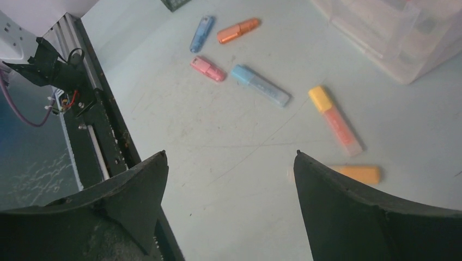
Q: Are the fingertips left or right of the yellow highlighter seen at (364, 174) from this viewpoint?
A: left
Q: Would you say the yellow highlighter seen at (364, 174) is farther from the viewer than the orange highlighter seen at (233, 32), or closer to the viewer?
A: closer
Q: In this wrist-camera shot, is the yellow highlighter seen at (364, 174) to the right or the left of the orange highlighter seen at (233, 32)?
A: right
